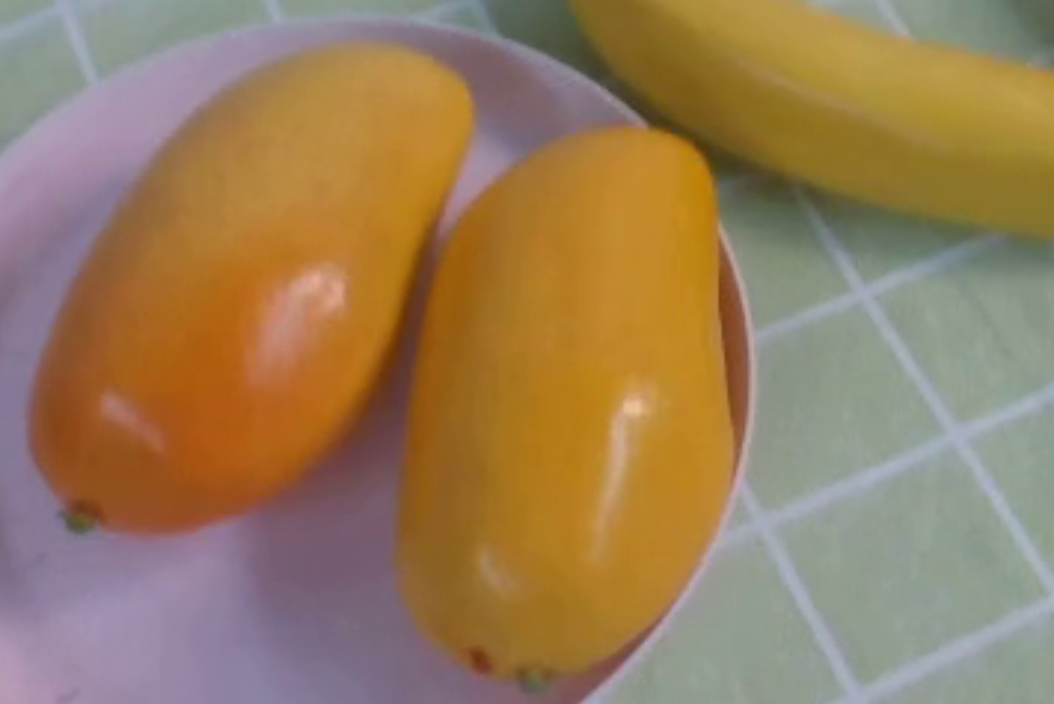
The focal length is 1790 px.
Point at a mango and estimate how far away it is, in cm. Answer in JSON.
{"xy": [218, 352], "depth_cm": 34.0}
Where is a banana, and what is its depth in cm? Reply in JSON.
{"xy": [915, 129], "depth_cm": 39.9}
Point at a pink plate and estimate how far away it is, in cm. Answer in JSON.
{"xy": [239, 657], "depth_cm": 35.9}
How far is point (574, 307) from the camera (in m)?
0.34
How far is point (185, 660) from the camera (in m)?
0.36
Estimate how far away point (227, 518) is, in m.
0.36
